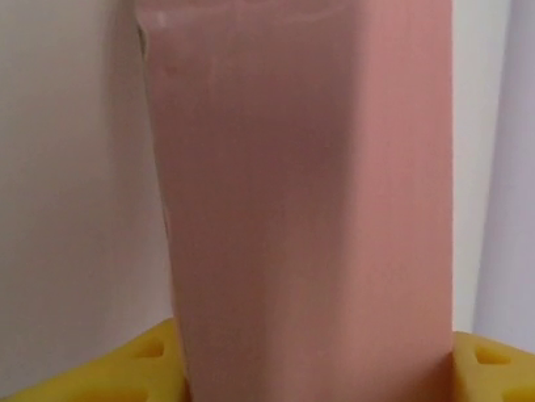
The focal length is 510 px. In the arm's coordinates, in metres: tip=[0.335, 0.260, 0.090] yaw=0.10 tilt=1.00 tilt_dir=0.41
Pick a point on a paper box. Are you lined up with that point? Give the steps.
Paper box: at (297, 171)
Going straight down, the gripper lands at: (64, 255)
Offset right in the picture ≈ -0.021 m (measured parallel to the ground, though from here the point appears right of the landing spot)
Offset up in the picture ≈ 0.039 m
Picture right, in the arm's axes = (cos(yaw), sin(yaw)) = (cos(0.10), sin(0.10)) = (0.995, 0.100)
Picture up, in the arm's axes = (-sin(yaw), cos(yaw)) = (-0.100, 0.995)
Move = offset right × picture right + offset up × picture up = -0.021 × (0.995, 0.100) + 0.039 × (-0.100, 0.995) = (-0.025, 0.037) m
Target = tip + move = (0.335, 0.260) + (-0.025, 0.037) = (0.310, 0.297) m
Distance to move = √((-0.025)² + 0.037²) = 0.045 m
Lined up (within 0.02 m)? 0.045 ≥ 0.02, so no
